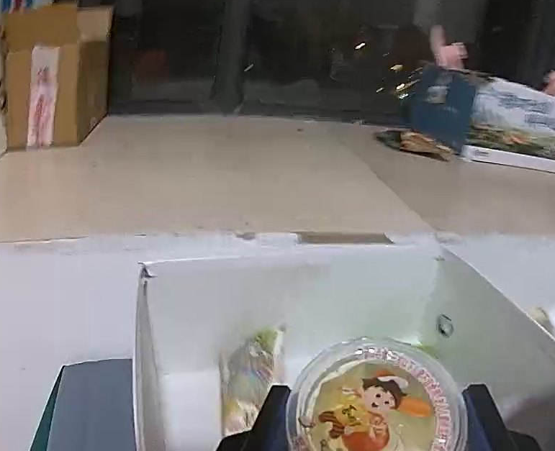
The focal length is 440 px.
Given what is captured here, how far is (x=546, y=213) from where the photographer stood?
52.6 centimetres

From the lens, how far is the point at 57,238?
0.36 m

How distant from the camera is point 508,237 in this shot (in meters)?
0.43

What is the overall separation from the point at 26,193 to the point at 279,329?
0.33m

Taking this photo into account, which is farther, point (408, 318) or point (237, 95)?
point (237, 95)

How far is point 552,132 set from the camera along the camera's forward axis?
730mm

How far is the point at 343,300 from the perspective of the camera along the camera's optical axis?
40.7cm

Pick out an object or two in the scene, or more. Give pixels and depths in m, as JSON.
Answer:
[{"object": "foil lid", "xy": [376, 425], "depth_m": 0.102}, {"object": "pale wrapped snack bar", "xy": [251, 376], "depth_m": 0.334}, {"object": "open white cardboard box", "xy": [315, 287], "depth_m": 0.394}, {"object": "pale tiled ledge", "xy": [158, 185], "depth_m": 0.480}]

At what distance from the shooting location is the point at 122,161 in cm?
55.7

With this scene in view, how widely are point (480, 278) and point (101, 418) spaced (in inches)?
14.09

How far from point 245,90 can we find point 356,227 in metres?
0.57

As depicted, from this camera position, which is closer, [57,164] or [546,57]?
[57,164]

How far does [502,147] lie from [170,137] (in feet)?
1.90

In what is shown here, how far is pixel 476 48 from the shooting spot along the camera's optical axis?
908mm

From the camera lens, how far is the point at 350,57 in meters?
0.89

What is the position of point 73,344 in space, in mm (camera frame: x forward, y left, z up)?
(392, 205, -106)

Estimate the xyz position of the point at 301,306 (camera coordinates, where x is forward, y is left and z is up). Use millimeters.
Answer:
(398, -22, -73)

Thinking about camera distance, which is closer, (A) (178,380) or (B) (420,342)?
(A) (178,380)
